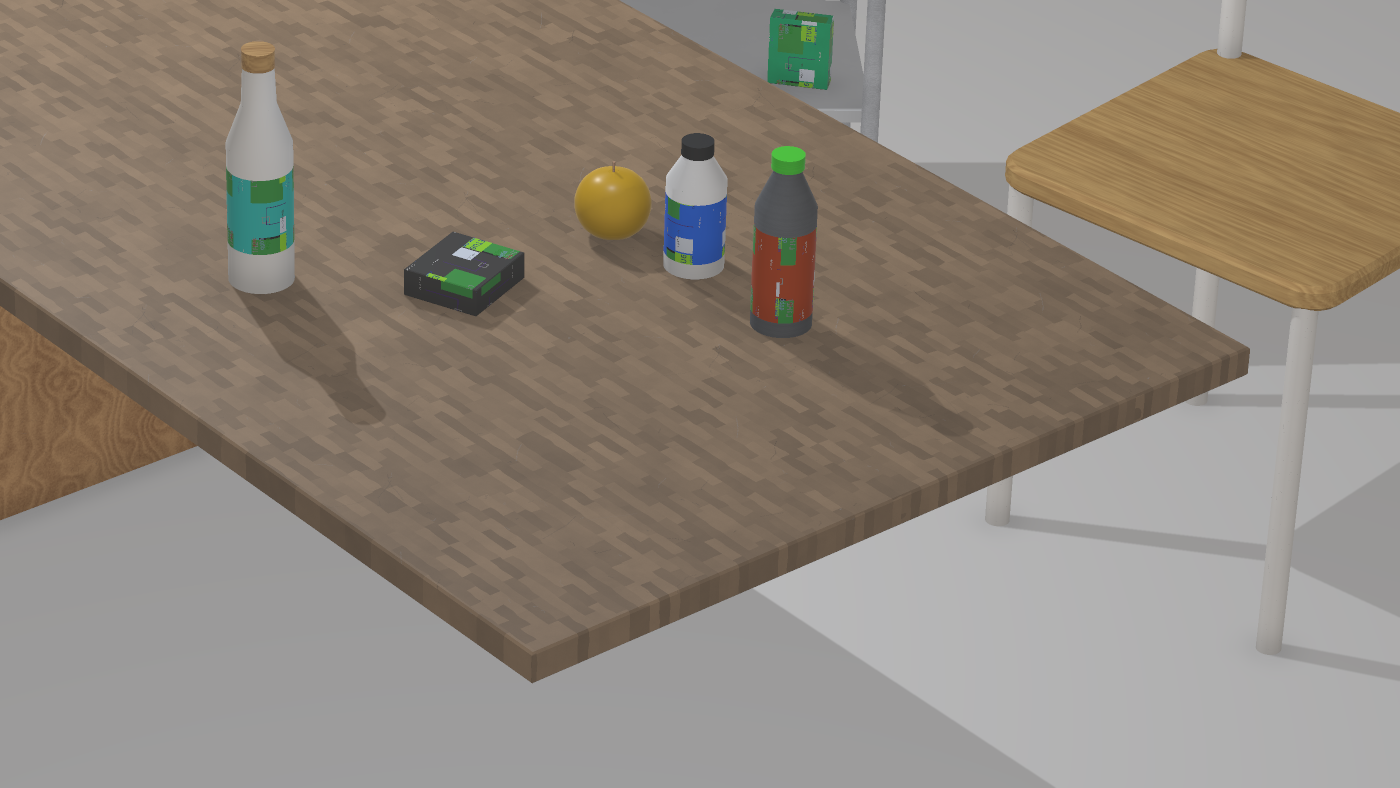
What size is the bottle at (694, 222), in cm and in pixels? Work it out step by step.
Physical size ≈ 13.6 cm
Edge pixels: (693, 278), (698, 133)
Size in pixels = √((698 - 693)² + (278 - 133)²) = 145 px
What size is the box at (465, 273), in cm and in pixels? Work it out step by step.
Physical size ≈ 8.8 cm
Edge pixels: (417, 260), (511, 287)
Size in pixels = √((511 - 417)² + (287 - 260)²) = 98 px
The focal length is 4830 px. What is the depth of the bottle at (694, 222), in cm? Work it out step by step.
Distance = focal length · physical size / size in pixels = 4830 · 13.6 / 145 = 453.0 cm
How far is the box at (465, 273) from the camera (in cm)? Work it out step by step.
Distance = focal length · physical size / size in pixels = 4830 · 8.8 / 98 = 433.7 cm
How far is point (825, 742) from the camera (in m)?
5.11
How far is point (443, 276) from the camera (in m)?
4.33
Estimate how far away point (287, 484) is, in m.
4.07
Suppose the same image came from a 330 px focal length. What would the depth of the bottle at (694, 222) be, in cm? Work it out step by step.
Distance = focal length · physical size / size in pixels = 330 · 13.6 / 145 = 31.0 cm
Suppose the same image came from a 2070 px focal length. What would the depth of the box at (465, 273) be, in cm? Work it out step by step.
Distance = focal length · physical size / size in pixels = 2070 · 8.8 / 98 = 185.9 cm
